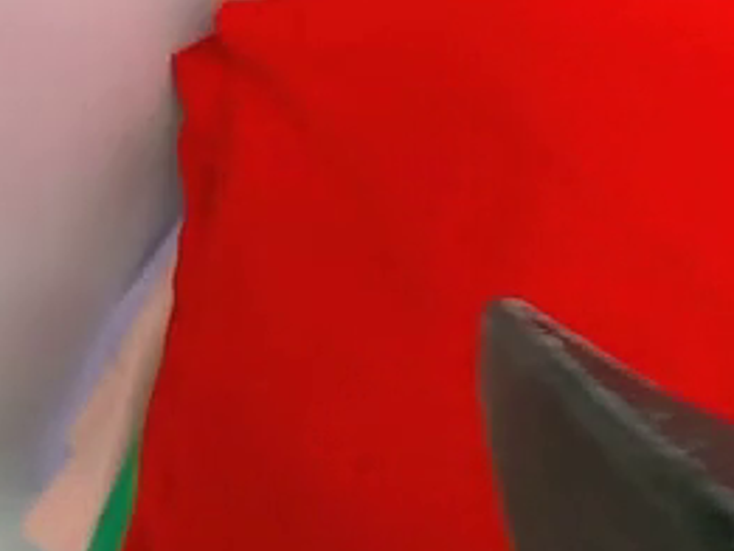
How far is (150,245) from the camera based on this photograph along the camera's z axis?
0.323 meters

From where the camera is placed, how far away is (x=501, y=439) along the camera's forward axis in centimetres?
14.4

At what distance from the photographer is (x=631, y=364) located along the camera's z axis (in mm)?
249

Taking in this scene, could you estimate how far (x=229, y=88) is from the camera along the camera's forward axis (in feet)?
0.934

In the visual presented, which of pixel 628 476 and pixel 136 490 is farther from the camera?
pixel 136 490

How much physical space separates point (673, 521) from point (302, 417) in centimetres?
16.6

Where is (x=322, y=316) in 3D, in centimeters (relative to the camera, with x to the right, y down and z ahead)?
(-1.1, 0.9, 26.1)

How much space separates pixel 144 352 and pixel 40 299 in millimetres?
34

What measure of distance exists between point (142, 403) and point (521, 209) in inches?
4.37

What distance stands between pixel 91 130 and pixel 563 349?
0.174 metres

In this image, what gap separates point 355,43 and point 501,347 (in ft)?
0.491

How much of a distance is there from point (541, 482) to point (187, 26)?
0.656 ft

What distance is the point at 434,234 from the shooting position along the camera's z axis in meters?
0.262

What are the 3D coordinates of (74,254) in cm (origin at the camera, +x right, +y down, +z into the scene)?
(-7.7, -0.6, 28.4)

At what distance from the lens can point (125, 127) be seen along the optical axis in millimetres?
282

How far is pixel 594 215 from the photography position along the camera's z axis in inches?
10.07

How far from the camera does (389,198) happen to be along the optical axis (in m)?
0.266

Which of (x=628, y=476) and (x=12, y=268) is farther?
(x=12, y=268)

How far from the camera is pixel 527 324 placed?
0.440 ft

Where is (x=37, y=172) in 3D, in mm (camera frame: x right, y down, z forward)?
(-78, -24, 252)
